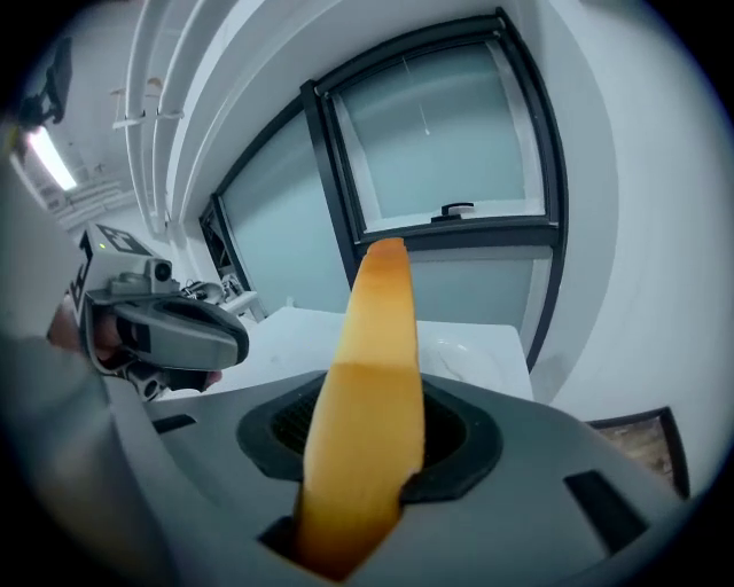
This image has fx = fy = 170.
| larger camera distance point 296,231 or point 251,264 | point 251,264 |
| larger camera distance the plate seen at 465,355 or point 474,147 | point 474,147 |
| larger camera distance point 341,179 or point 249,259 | point 249,259 |
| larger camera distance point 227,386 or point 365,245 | point 365,245 |
